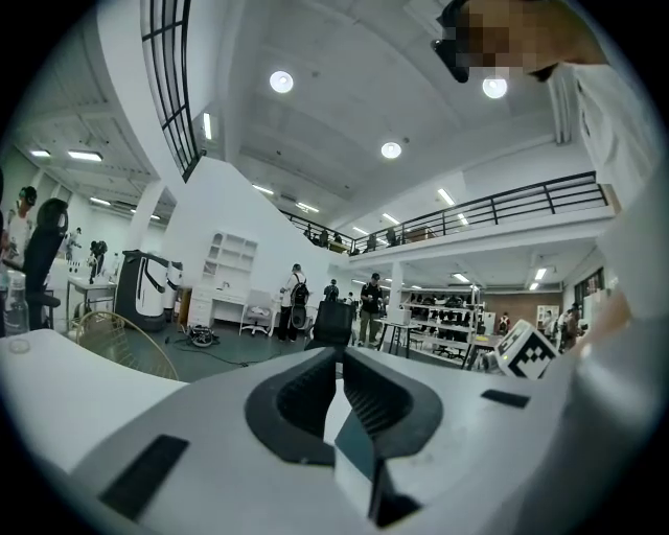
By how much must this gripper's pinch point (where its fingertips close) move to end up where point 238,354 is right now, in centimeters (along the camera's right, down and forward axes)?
(-140.9, 119.8, 173.3)

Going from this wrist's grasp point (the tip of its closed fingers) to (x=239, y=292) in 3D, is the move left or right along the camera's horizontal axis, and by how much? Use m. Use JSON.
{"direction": "left", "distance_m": 2.104}

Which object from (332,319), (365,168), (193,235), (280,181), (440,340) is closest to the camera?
(332,319)

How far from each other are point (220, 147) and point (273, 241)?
4332 millimetres

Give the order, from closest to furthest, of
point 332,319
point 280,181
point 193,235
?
point 332,319
point 193,235
point 280,181

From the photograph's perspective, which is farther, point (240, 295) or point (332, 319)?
point (240, 295)

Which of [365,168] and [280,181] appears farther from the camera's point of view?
[280,181]

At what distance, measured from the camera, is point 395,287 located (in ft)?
14.068

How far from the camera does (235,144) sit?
4415mm

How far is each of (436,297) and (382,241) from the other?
318.5cm

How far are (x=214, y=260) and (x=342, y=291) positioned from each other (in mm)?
5565

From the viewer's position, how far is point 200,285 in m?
2.567

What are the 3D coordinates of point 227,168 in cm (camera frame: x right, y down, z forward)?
(-272.1, -243.0, 303.0)

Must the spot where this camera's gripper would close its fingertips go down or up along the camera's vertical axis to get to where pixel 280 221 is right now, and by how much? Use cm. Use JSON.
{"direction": "up", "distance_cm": 120.7}

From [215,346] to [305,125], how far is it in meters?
6.280

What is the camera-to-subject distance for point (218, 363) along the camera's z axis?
1.471m

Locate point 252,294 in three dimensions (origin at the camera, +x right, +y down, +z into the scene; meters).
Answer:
(-1.849, 0.594, 3.141)

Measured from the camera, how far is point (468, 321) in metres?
3.109

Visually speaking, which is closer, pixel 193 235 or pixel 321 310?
pixel 321 310

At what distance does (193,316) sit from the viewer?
2.168 meters

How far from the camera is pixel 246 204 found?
326.8 centimetres

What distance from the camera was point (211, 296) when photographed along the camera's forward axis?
2.407 m

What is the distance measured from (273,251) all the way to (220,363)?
2.596 metres

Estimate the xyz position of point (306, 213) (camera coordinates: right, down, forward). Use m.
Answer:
(-1.860, -3.225, 9.111)

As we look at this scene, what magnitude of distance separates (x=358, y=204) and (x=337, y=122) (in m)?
3.621

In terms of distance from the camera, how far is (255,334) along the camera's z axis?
2825mm

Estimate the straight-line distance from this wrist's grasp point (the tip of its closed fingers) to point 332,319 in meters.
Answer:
1.988
